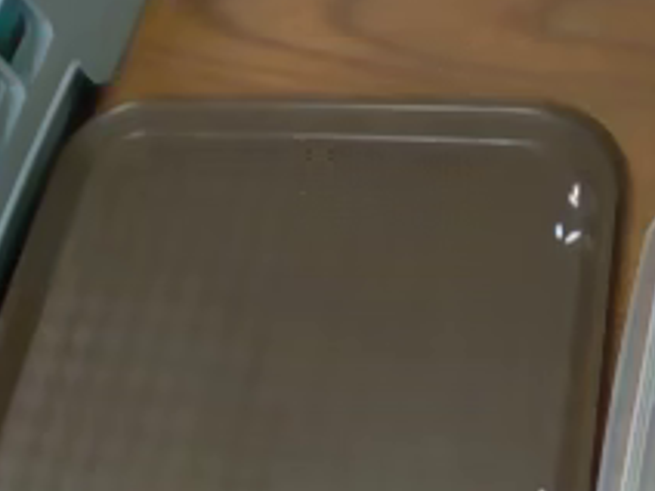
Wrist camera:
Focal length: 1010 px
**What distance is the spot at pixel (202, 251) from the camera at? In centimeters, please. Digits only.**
51.4

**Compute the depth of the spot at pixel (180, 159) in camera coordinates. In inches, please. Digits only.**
21.4

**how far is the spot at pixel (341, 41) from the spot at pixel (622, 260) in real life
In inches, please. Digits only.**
7.8

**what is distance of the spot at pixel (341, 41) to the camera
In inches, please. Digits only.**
21.6

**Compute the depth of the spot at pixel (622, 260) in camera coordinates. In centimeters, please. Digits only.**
45.3

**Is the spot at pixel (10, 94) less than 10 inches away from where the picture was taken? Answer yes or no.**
No

